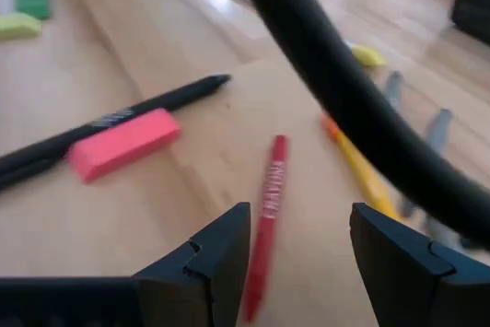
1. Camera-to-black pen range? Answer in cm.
Around 14.5 centimetres.
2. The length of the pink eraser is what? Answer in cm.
Around 5.1 centimetres.
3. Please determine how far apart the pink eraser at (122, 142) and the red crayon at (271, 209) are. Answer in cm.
Around 7.7 centimetres.
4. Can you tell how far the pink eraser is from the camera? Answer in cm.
Around 14.2 centimetres.
